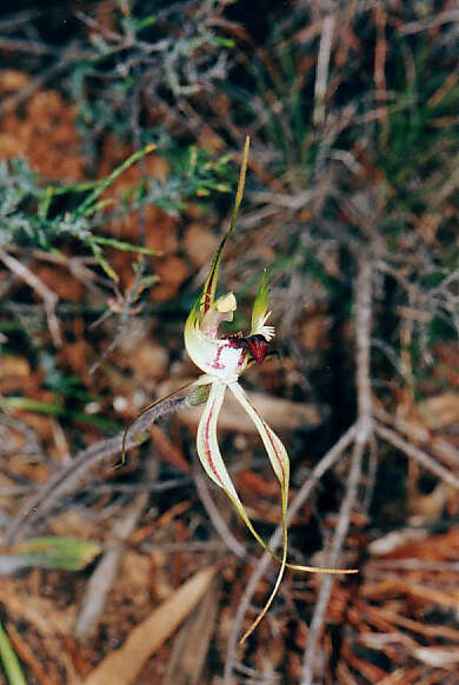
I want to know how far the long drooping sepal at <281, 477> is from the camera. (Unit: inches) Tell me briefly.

Depth: 6.7 in.

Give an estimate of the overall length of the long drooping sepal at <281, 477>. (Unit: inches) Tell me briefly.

About 1.8 in, I think.

